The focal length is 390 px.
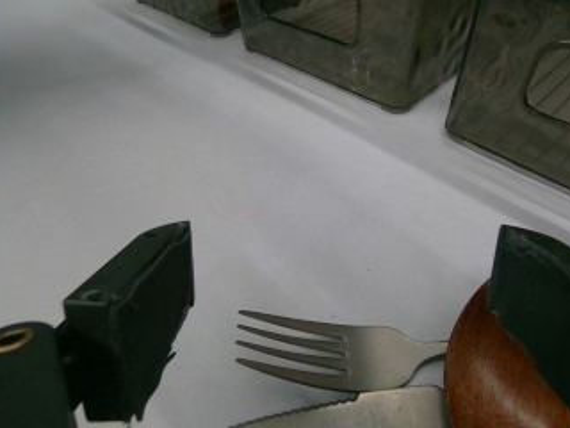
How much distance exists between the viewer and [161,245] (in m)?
0.078

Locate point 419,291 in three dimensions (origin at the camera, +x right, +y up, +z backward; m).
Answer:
(0.053, -0.030, -0.149)

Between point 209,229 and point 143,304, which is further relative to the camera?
point 209,229

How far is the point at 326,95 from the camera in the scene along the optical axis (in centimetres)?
24.8

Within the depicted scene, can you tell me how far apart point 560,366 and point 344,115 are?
188 mm

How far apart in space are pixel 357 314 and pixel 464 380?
45 millimetres

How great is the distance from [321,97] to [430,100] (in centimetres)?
6.7

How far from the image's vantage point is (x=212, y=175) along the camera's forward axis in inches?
8.17

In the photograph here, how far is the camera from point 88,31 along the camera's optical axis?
0.358 m

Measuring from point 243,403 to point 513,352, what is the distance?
0.085 m

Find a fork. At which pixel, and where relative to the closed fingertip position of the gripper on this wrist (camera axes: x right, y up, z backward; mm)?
(371,355), offset (16, -42, -21)

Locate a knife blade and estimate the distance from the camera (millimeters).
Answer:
(371, 411), 121 millimeters

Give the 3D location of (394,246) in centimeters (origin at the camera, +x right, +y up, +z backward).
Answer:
(4.7, -1.4, -16.4)

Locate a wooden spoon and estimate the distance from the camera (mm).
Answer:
(503, 375), 105 mm

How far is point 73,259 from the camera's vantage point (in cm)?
17.9

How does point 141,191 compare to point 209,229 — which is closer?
point 209,229

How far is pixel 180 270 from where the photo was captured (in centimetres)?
8.3

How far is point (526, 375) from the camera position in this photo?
103 millimetres

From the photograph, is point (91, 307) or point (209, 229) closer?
point (91, 307)

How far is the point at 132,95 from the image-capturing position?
0.893ft
